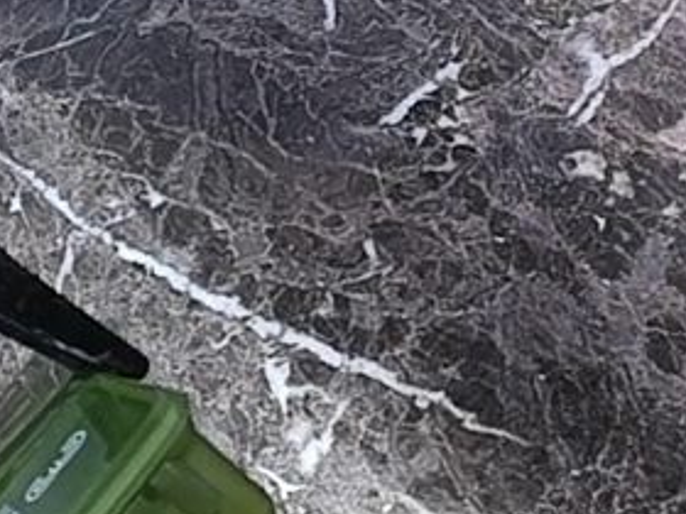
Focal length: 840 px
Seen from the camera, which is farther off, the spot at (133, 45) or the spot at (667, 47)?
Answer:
The spot at (133, 45)
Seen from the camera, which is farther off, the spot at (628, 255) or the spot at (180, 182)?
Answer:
The spot at (180, 182)
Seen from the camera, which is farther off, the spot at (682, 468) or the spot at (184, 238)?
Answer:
The spot at (184, 238)
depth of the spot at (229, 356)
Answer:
11.7 inches
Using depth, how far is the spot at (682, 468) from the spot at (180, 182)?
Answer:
8.5 inches
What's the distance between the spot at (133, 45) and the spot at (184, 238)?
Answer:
4.3 inches
